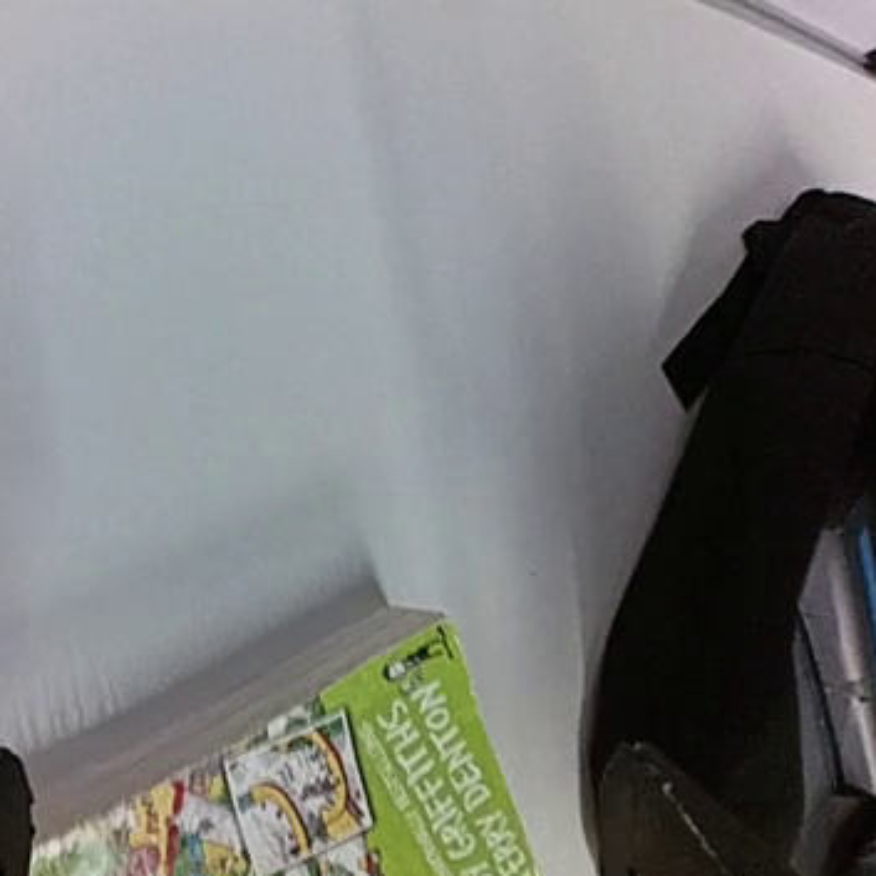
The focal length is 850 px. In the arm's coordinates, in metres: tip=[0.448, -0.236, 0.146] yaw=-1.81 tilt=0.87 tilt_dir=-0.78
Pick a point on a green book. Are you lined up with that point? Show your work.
Green book: at (323, 817)
Where the gripper would land, going straight down: (57, 671)
Gap right in the image ≈ 0.067 m
Gap up in the image ≈ -0.040 m
Image right, in the arm's axes = (cos(yaw), sin(yaw)) = (cos(-1.81), sin(-1.81)) = (-0.237, -0.972)
Image up, in the arm's axes = (-sin(yaw), cos(yaw)) = (0.972, -0.237)
Move = gap right × image right + gap up × image up = 0.067 × (-0.237, -0.972) + (-0.040) × (0.972, -0.237) = (-0.055, -0.056) m
Target = tip + move = (0.448, -0.236) + (-0.055, -0.056) = (0.393, -0.292) m
Distance to move = √((-0.055)² + (-0.056)²) = 0.078 m
Lined up (within 0.02 m)? 0.078 ≥ 0.02, so no
